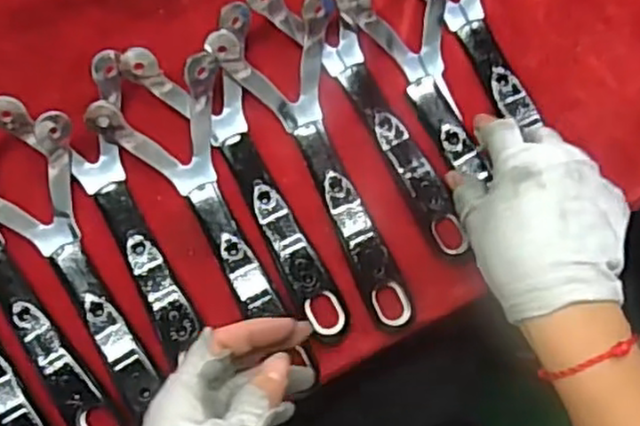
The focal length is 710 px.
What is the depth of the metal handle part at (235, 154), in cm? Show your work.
Edges: (226, 7), (337, 341)
Actual size ~ 22.7 cm
Apparent size = sqrt((337 - 226)**2 + (341 - 7)**2) = 352 px
Distance = focal length * actual size / apparent size = 710 * 22.7 / 352 = 45.8 cm
